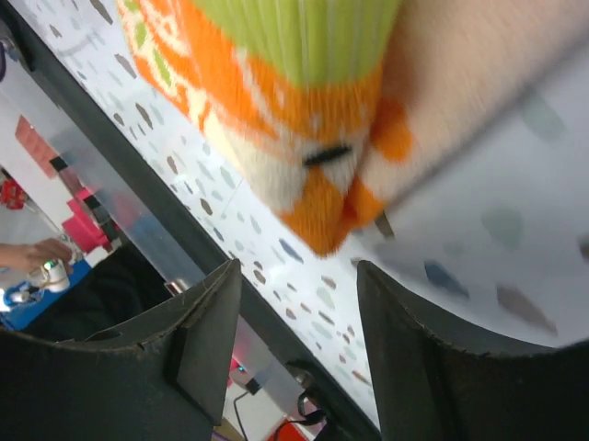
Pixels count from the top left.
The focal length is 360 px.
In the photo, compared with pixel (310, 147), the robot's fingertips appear lower.
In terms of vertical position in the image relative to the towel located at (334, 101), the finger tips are further down.
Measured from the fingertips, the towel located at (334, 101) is 0.085m away.
